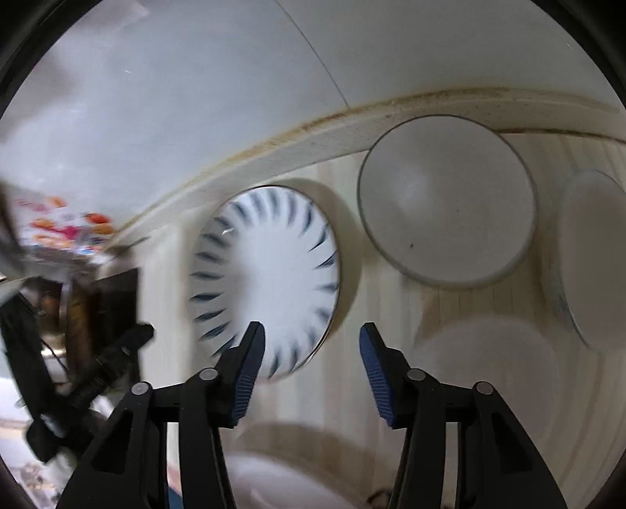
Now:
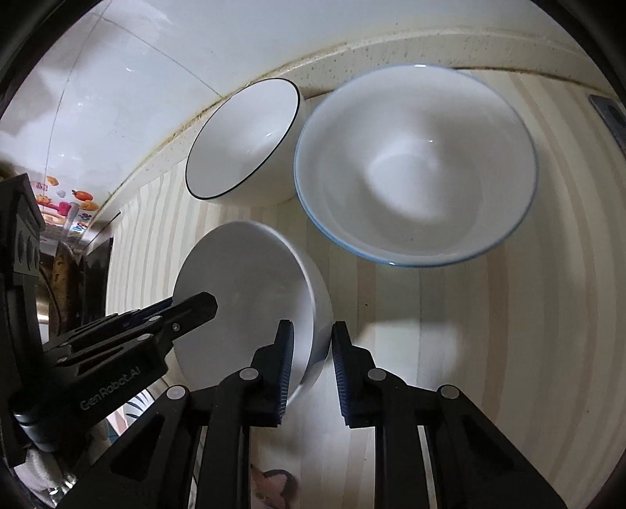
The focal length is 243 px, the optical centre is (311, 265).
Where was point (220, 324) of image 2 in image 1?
hidden
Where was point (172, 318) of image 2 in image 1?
moved
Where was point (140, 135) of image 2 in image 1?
[202, 144]
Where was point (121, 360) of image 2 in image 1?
on the gripper
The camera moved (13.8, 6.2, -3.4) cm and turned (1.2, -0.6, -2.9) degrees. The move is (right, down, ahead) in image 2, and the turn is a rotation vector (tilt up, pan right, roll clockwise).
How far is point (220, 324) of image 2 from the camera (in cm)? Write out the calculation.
Same point in image 1: hidden, so can't triangulate
Depth by eye ~ 16.0 cm
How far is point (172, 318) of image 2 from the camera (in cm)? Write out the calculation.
Same point in image 1: it moved, so can't triangulate
Depth by eye ~ 11.8 cm
